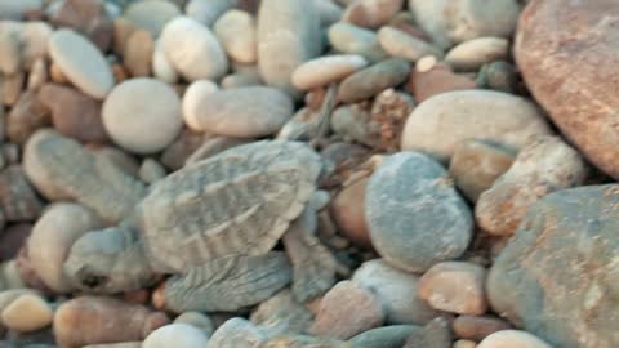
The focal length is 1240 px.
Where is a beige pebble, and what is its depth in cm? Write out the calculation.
Location: (326, 70)
Edges: (293, 80), (364, 59)
Apparent size = sqrt((364 - 293)**2 + (80 - 59)**2) = 74 px
Physical size ~ 1.7 cm
Distance from the camera = focal length * physical size / apparent size = 1240 * 1.7 / 74 = 28.5 cm
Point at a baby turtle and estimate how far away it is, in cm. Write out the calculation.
Location: (217, 233)
Edges: (67, 275), (325, 200)
Apparent size = sqrt((325 - 67)**2 + (275 - 200)**2) = 269 px
Physical size ~ 5.7 cm
Distance from the camera = focal length * physical size / apparent size = 1240 * 5.7 / 269 = 26.3 cm
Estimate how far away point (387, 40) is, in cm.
28.3
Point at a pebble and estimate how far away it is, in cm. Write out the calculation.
Location: (471, 121)
Edges: (404, 128), (542, 115)
Apparent size = sqrt((542 - 404)**2 + (128 - 115)**2) = 139 px
Physical size ~ 2.9 cm
Distance from the camera = focal length * physical size / apparent size = 1240 * 2.9 / 139 = 25.9 cm
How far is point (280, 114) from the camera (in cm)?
29.0
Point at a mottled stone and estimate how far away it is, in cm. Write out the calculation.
Location: (415, 213)
Edges: (390, 156), (439, 261)
Apparent size = sqrt((439 - 390)**2 + (261 - 156)**2) = 116 px
Physical size ~ 2.3 cm
Distance from the camera = focal length * physical size / apparent size = 1240 * 2.3 / 116 = 24.6 cm
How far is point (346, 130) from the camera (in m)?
0.281
